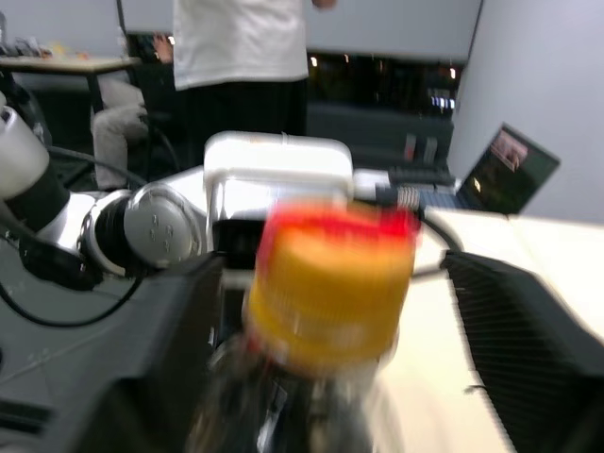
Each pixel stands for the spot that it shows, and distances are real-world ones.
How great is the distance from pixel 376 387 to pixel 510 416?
236mm

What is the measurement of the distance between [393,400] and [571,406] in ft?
0.80

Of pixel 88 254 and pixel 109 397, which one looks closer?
pixel 109 397

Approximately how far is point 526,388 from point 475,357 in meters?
0.01

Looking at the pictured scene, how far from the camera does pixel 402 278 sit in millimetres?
88

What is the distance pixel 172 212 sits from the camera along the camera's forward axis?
271 millimetres

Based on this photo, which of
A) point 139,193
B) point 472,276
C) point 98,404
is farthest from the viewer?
point 139,193

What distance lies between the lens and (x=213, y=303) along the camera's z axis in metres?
0.09

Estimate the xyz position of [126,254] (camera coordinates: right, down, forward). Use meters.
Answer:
(-0.134, 0.021, 0.289)

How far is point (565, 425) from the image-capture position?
0.06m

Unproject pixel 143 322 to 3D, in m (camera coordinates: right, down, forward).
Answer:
(-0.029, 0.017, 0.068)

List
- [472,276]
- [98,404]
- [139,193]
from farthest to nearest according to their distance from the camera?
[139,193] → [472,276] → [98,404]

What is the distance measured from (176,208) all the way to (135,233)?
0.04 m

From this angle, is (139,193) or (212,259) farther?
(139,193)

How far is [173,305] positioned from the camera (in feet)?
0.24

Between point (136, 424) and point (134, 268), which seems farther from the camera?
point (134, 268)

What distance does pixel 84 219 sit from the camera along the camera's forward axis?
0.974 feet

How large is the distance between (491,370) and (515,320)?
1.4 centimetres

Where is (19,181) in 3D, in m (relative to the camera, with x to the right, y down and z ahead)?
(-0.201, -0.033, 0.264)

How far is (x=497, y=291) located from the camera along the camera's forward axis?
0.08 m

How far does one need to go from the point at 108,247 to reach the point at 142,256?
0.121ft

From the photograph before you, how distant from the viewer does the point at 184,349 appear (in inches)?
2.89

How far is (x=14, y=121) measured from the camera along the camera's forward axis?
10.18 inches
